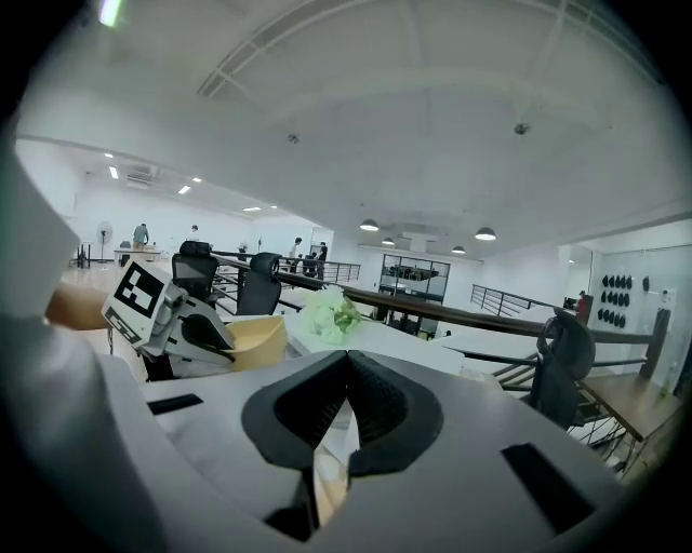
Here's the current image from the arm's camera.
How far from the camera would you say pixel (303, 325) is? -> Around 41 centimeters.
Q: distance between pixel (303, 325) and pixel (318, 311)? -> Around 9 centimeters.
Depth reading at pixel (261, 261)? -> Around 103 centimeters.
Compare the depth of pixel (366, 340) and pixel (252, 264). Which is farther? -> Pixel (252, 264).
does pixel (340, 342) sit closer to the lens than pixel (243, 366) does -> No.
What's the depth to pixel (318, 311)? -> Around 36 centimeters.
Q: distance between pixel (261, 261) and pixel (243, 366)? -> Around 96 centimeters.
